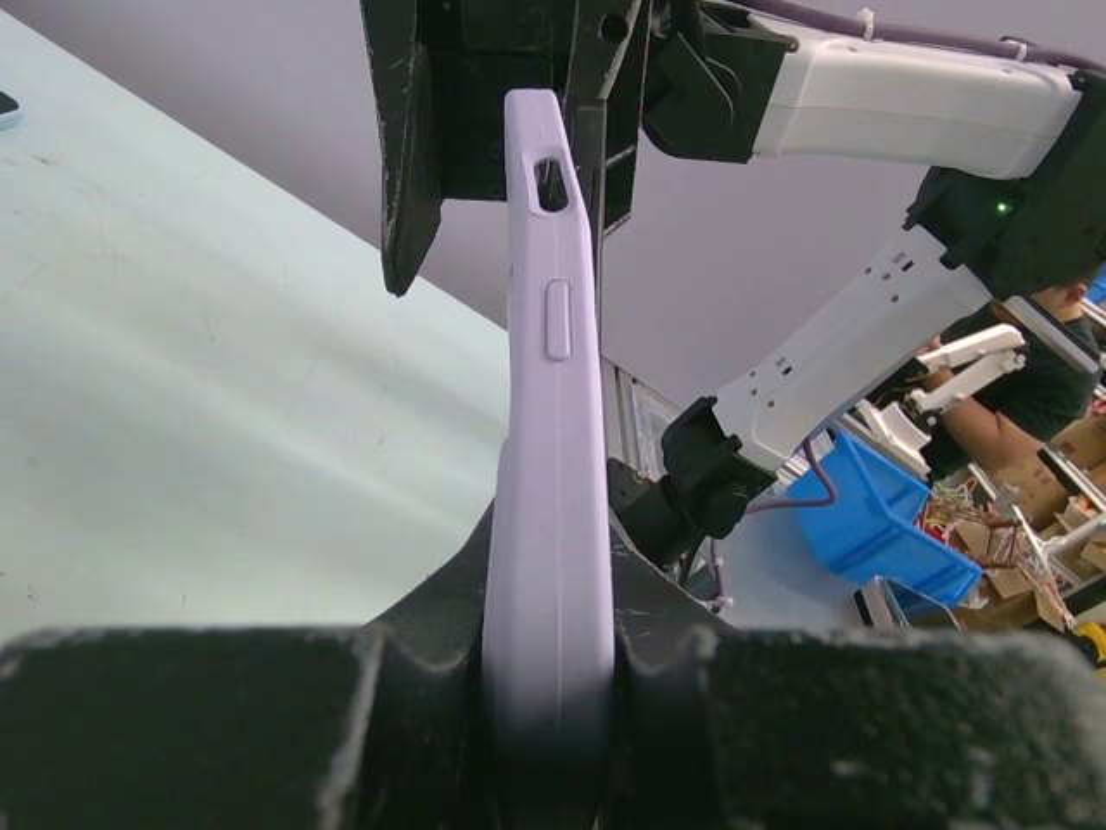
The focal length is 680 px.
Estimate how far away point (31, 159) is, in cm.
47.4
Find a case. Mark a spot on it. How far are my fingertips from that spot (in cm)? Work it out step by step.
Where the fingertips would meet: pixel (550, 500), depth ≈ 14.9 cm
Case: pixel (553, 400), depth ≈ 8.1 cm
Ahead = object depth - fingertip depth = 8.1 - 14.9 = -6.8 cm
Right of the fingertips ≈ 0.1 cm
Down from the fingertips ≈ -2.0 cm
Total distance = √(ahead² + right² + down²) = √((-6.8)² + 0.1² + (-2.0)²) = 7.1 cm
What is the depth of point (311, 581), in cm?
38.6
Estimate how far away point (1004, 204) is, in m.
0.39
